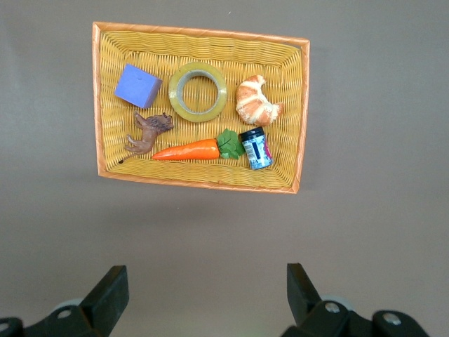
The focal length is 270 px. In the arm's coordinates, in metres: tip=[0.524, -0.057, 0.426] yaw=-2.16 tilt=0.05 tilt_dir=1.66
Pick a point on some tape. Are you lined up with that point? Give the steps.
Tape: at (193, 69)
Where the gripper would land: (227, 169)
Error right in the image ≈ -0.061 m
Error up in the image ≈ 0.197 m
Image right, in the arm's axes = (cos(yaw), sin(yaw)) = (cos(-2.16), sin(-2.16)) = (-0.556, -0.831)
Image up, in the arm's axes = (-sin(yaw), cos(yaw)) = (0.831, -0.556)
Move = error right · image right + error up · image up = -0.061 · (-0.556, -0.831) + 0.197 · (0.831, -0.556) = (0.198, -0.059) m
Target = tip + move = (0.524, -0.057) + (0.198, -0.059) = (0.722, -0.116) m
Length of the move = √(0.198² + (-0.059)²) = 0.207 m
Lined up (within 0.02 m)? 0.207 ≥ 0.02, so no
